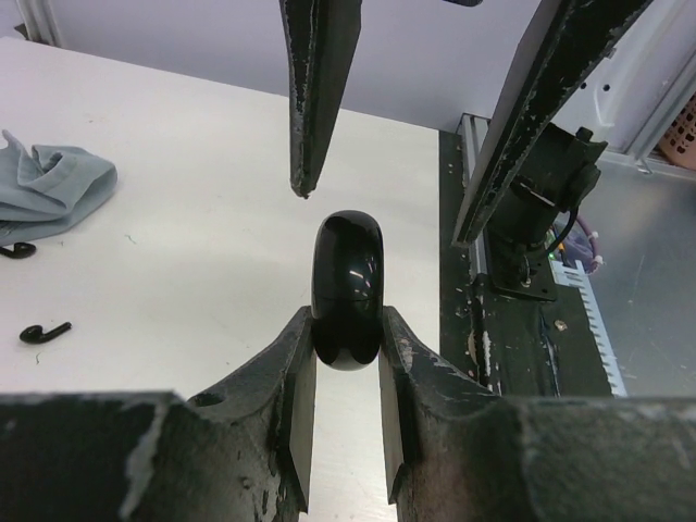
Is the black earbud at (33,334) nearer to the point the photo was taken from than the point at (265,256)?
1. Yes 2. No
1
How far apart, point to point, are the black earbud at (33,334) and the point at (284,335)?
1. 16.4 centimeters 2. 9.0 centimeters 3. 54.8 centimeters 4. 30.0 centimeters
4
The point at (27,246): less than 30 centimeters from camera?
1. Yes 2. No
2
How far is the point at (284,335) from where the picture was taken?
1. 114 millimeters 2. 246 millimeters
1
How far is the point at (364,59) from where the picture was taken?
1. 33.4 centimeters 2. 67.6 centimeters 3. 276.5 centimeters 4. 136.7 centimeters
2
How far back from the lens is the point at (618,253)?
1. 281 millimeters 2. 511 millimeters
2
